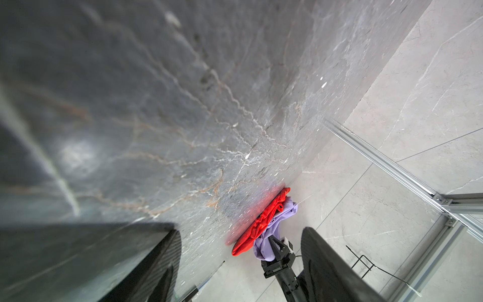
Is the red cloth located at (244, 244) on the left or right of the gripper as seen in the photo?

right

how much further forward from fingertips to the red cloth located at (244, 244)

roughly 9.7 in

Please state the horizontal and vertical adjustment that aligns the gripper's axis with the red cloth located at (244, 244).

0.5 in right, 14.4 in down

